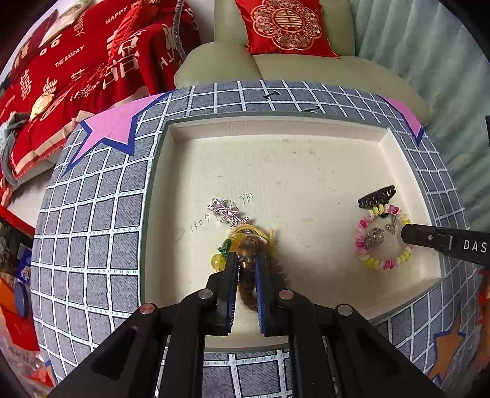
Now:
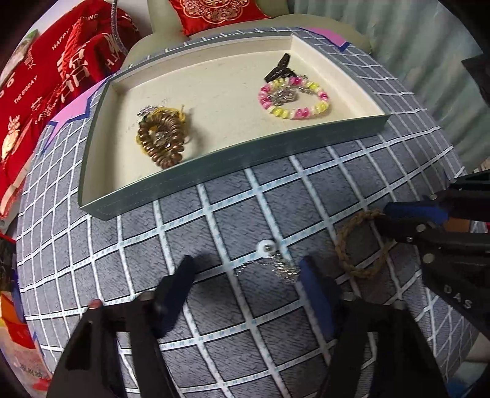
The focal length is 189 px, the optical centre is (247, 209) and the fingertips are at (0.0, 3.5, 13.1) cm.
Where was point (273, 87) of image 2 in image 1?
[368, 221]
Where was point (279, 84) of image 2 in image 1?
[374, 215]
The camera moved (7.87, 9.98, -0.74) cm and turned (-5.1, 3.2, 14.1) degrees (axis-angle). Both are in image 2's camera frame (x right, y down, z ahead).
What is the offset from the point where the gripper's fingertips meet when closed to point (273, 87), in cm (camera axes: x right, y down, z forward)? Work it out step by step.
Same point in image 1: (368, 221)
Lens distortion: too large to triangulate
Depth by eye ≈ 16.5 cm
Right of the camera ≈ 2.7 cm
Down from the camera ≈ -12.6 cm
From the fingertips = (right, down, depth) - fingertips = (2.7, -12.6, 16.5) - (0.0, 3.5, 13.1) = (2.7, -16.1, 3.4) cm
Between the fingers? no
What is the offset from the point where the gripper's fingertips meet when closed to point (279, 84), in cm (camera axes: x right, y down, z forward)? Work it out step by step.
Same point in image 1: (374, 215)
Lens distortion: too large to triangulate
Depth by eye ≈ 16.6 cm
Right of the camera ≈ 3.4 cm
Down from the camera ≈ -13.3 cm
From the fingertips = (right, down, depth) - fingertips = (3.4, -13.3, 16.6) - (0.0, 3.5, 13.1) = (3.4, -16.8, 3.5) cm
Between the fingers? no
